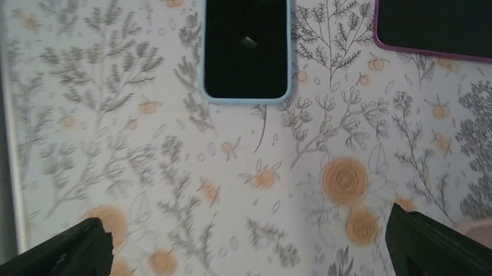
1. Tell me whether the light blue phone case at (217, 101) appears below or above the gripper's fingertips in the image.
above
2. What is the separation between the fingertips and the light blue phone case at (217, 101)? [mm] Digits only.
169
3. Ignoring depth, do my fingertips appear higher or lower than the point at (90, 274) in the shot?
higher
